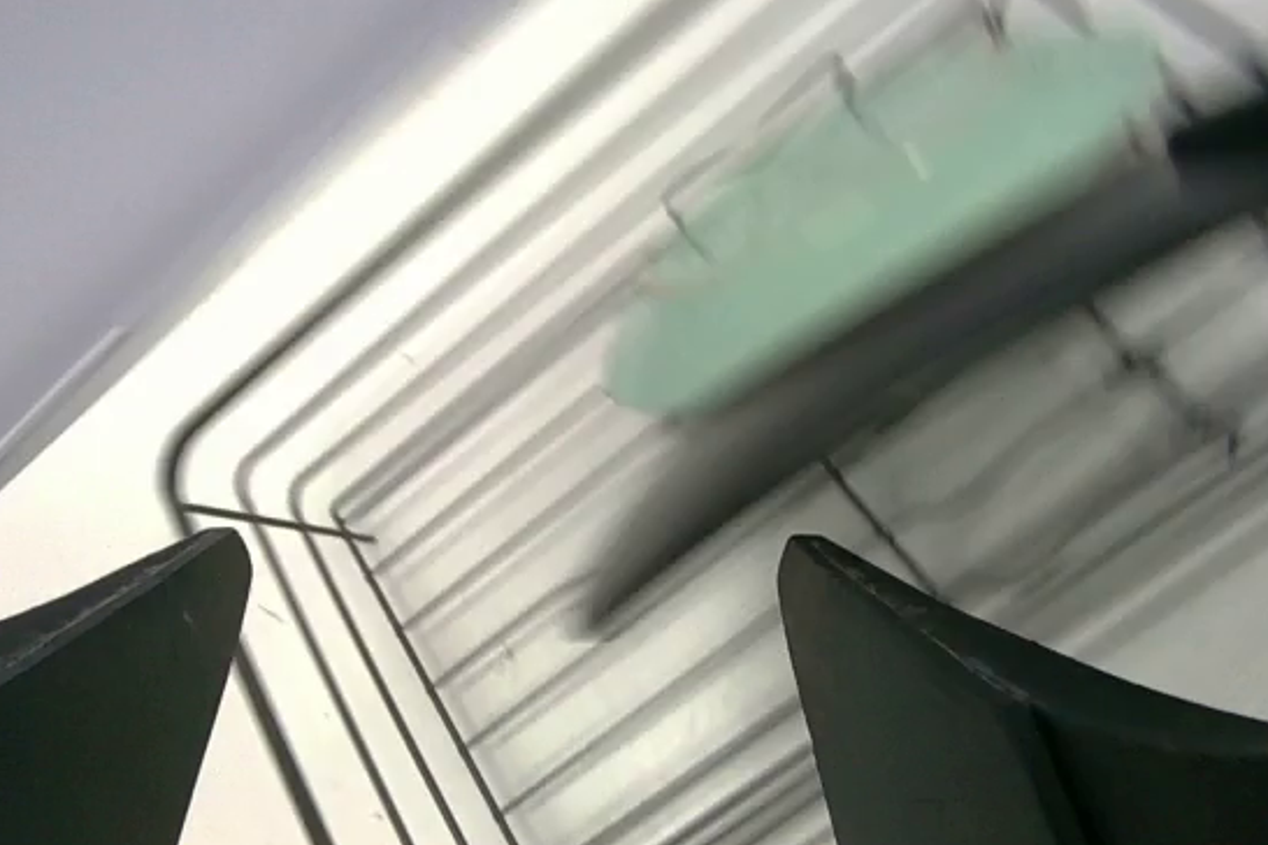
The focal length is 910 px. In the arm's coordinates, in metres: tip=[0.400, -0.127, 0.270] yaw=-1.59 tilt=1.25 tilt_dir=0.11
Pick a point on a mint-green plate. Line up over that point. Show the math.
Mint-green plate: pixel (872, 196)
Spot straight below the gripper: (756, 682)
Error right in the picture ≈ 0.065 m
Error up in the picture ≈ 0.128 m
Picture right, in the arm's axes = (cos(yaw), sin(yaw)) = (cos(-1.59), sin(-1.59)) = (-0.019, -1.000)
Picture up, in the arm's axes = (-sin(yaw), cos(yaw)) = (1.000, -0.019)
Move = error right × picture right + error up × picture up = 0.065 × (-0.019, -1.000) + 0.128 × (1.000, -0.019) = (0.127, -0.067) m
Goal = tip + move = (0.400, -0.127) + (0.127, -0.067) = (0.527, -0.194) m
Distance to move = √(0.127² + (-0.067)²) = 0.144 m
Lined up to begin with (within 0.02 m)? 0.144 ≥ 0.02, so no
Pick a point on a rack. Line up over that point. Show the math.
Rack: pixel (423, 458)
Spot straight below the gripper: (756, 682)
Error right in the picture ≈ -0.157 m
Error up in the picture ≈ 0.114 m
Picture right, in the arm's axes = (cos(yaw), sin(yaw)) = (cos(-1.59), sin(-1.59)) = (-0.019, -1.000)
Picture up, in the arm's axes = (-sin(yaw), cos(yaw)) = (1.000, -0.019)
Move = error right × picture right + error up × picture up = -0.157 × (-0.019, -1.000) + 0.114 × (1.000, -0.019) = (0.117, 0.155) m
Goal = tip + move = (0.400, -0.127) + (0.117, 0.155) = (0.517, 0.028) m
Distance to move = √(0.117² + 0.155²) = 0.194 m
Lined up to begin with (within 0.02 m)? 0.194 ≥ 0.02, so no
